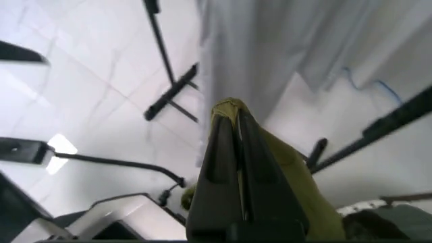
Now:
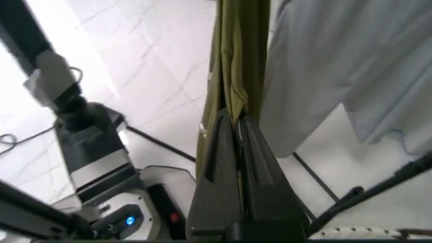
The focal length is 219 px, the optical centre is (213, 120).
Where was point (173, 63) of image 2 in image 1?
[88, 56]
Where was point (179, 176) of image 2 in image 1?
[136, 203]
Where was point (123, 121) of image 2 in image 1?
[48, 149]
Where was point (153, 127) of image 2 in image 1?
[90, 143]
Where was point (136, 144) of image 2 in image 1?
[74, 173]
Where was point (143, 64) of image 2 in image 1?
[50, 68]
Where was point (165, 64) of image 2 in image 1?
[78, 61]
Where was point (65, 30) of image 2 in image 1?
out of view
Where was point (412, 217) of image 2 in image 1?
[373, 149]
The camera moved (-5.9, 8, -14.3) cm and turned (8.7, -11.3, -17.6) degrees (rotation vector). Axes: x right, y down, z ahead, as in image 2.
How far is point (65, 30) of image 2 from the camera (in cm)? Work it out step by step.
Match in image 1: out of view, so can't triangulate
Depth by eye ~ 177.3 cm
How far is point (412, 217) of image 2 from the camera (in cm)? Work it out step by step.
Match in image 1: (373, 149)
Lens distortion: too large to triangulate
Depth by eye ~ 87.2 cm
